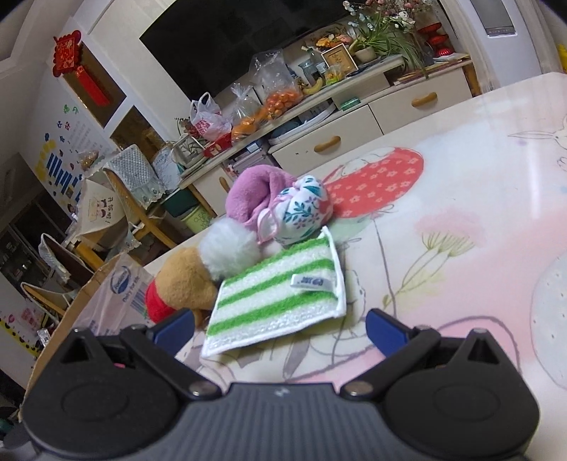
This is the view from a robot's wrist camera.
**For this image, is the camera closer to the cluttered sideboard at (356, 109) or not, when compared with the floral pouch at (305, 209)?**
No.

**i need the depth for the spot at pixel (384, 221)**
Approx. 211 millimetres.

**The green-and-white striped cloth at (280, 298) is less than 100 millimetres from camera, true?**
No.

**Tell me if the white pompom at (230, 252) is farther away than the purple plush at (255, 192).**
No.

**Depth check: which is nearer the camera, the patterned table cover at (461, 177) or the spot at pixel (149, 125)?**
The patterned table cover at (461, 177).

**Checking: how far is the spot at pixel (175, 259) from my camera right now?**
Approx. 236 millimetres.

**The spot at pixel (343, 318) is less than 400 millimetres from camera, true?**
Yes.

